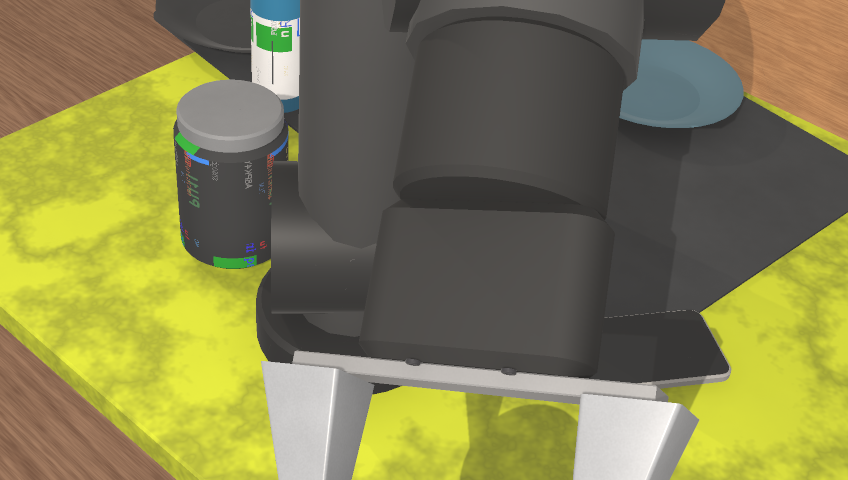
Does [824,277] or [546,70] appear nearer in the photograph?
[546,70]

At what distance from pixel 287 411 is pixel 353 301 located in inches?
16.13

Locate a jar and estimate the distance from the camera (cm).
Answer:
[228,170], 87.0 cm

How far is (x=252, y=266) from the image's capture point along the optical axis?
94.6cm

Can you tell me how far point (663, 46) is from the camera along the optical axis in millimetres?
1230

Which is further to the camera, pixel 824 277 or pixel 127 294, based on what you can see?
pixel 824 277

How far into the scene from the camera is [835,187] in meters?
1.088

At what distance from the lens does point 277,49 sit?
1063 mm

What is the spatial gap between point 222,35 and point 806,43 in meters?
0.717

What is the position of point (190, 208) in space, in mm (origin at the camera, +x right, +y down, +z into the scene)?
(-181, -24, 907)

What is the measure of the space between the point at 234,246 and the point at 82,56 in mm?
1621

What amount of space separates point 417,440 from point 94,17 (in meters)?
1.935

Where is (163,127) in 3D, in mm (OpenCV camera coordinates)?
(-241, -104, 1081)

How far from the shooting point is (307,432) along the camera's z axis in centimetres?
39.5

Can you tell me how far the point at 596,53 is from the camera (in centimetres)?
39.0

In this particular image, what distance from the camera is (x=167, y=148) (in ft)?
3.467

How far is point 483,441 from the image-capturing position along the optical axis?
32.50 inches

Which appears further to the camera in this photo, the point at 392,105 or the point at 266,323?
the point at 266,323
